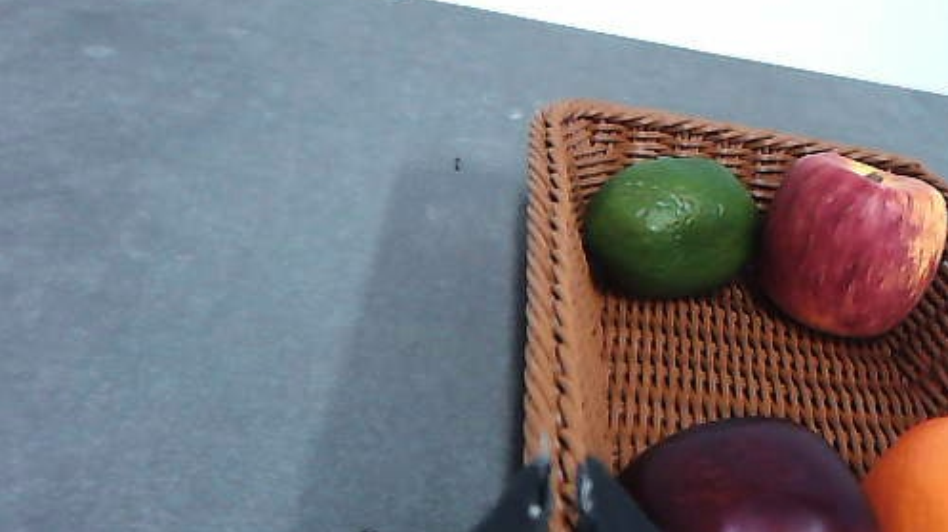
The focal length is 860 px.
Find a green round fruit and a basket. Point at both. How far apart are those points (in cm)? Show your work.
Green round fruit: pixel (672, 224), depth ≈ 33.6 cm
Basket: pixel (700, 367), depth ≈ 33.5 cm
Offset across the image ≈ 5.7 cm
Depth offset = 33.6 - 33.5 = 0.1 cm
Total distance = √(offset across the image² + depth offset²) = √(5.7² + 0.1²) = 5.7 cm
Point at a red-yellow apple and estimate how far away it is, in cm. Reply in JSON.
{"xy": [853, 245], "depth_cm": 33.2}
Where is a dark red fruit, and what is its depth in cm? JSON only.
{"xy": [758, 531], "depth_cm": 19.4}
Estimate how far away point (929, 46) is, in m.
0.723
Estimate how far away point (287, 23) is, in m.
0.594
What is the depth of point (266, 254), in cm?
36.1
